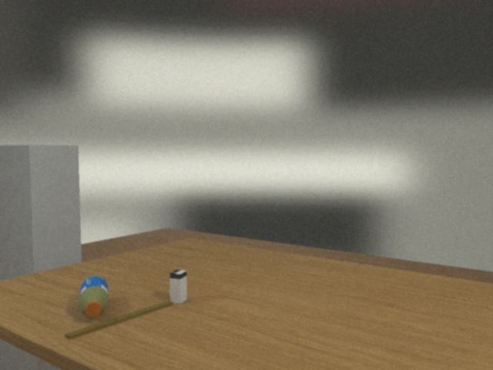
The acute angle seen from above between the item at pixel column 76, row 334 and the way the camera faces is 40°.
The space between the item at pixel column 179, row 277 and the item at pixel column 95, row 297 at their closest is 13.4 centimeters.
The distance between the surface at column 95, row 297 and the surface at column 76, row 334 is 9.4 centimeters.
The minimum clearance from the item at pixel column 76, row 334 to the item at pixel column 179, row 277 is 0.8 centimeters.
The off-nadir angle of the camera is 86°.
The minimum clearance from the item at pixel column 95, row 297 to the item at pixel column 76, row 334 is 1.5 centimeters.
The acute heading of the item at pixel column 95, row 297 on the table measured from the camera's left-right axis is 72°.
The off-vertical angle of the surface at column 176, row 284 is 0°.
